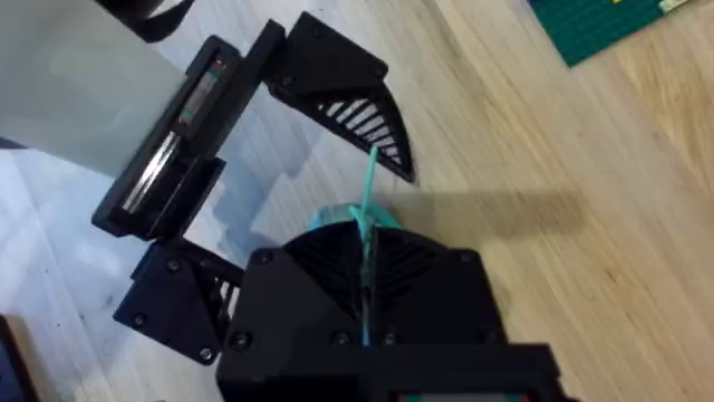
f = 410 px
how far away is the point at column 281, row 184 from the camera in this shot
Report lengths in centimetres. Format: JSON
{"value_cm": 31.5}

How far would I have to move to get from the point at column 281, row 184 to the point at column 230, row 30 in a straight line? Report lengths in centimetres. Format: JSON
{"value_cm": 13.3}

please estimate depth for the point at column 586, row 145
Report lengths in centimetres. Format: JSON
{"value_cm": 29.2}

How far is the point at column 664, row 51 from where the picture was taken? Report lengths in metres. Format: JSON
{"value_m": 0.290}

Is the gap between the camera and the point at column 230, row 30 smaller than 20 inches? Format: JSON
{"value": true}

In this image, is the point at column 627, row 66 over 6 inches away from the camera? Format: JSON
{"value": true}

